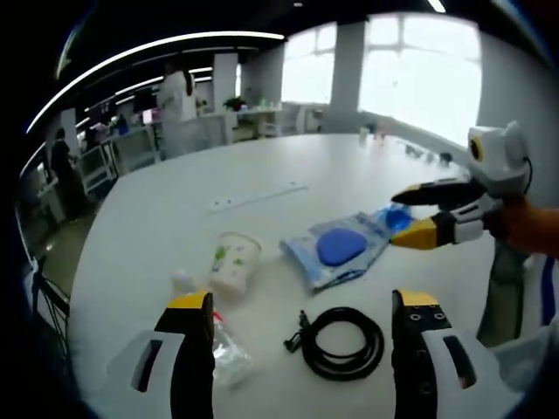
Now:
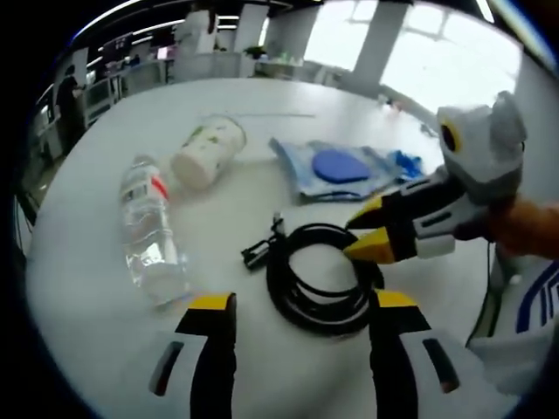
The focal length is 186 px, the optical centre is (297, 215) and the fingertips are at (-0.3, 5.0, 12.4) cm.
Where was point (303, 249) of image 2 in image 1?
[324, 328]
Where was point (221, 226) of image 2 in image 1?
[263, 326]
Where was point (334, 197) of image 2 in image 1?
[339, 280]
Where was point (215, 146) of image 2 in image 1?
[241, 268]
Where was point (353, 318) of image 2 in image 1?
[366, 365]
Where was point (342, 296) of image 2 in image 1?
[356, 355]
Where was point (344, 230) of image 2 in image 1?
[352, 308]
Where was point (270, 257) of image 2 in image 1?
[302, 342]
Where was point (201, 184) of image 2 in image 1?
[239, 298]
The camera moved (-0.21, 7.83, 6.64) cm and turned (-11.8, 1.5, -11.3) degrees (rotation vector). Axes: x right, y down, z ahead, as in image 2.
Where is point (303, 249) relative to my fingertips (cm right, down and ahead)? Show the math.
Same point in image 1: (324, 328)
Lens distortion: too large to triangulate
Depth ≈ 17.9 cm
Right of the camera = (x - centre x) * depth / focal length = (303 - 297) * 17.9 / 186 = 0.6 cm
Down from the camera = (y - centre y) * depth / focal length = (249 - 215) * 17.9 / 186 = 3.3 cm
Offset = (right, down, depth) - fingertips = (0.6, 3.3, 17.9) - (-0.3, 5.0, 12.4) = (0.9, -1.7, 5.5) cm
Between the fingers? no
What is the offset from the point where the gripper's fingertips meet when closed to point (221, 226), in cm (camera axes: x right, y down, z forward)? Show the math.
Same point in image 1: (263, 326)
Lens distortion: too large to triangulate
Depth ≈ 17.4 cm
Right of the camera ≈ -7.6 cm
Down from the camera ≈ 1.1 cm
Offset = (right, down, depth) - fingertips = (-7.6, 1.1, 17.4) - (-0.3, 5.0, 12.4) = (-7.3, -3.9, 5.0) cm
Between the fingers? no
